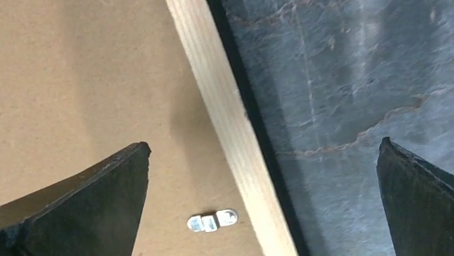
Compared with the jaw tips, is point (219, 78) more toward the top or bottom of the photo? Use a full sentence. Point (219, 78) is nearer the top of the photo than the jaw tips.
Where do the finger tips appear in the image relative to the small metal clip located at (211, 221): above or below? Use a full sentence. In the image, the finger tips are above the small metal clip located at (211, 221).
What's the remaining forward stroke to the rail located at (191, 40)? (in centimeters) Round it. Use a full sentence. Counting only the direction the gripper points, the rail located at (191, 40) is ahead of the jaw tips by 3 centimeters.
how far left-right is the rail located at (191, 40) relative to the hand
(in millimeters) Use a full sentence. The off-center distance of the rail located at (191, 40) from the gripper centerline is 26 millimeters left.
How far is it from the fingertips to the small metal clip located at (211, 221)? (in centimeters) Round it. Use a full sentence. The gap from the gripper tips to the small metal clip located at (211, 221) is around 5 centimeters.
